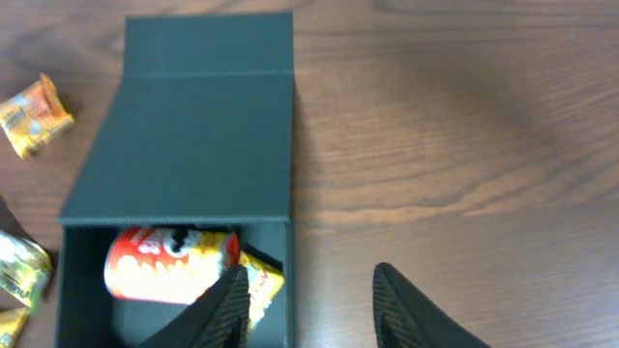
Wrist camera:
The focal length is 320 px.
Straight-line range from the fingertips to the yellow snack packet at (35, 117): 15.2 in.
The gap between the jaw tips and the lid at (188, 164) is about 9.2 in.
Measured against the claw, the can at (166, 262) lies left.
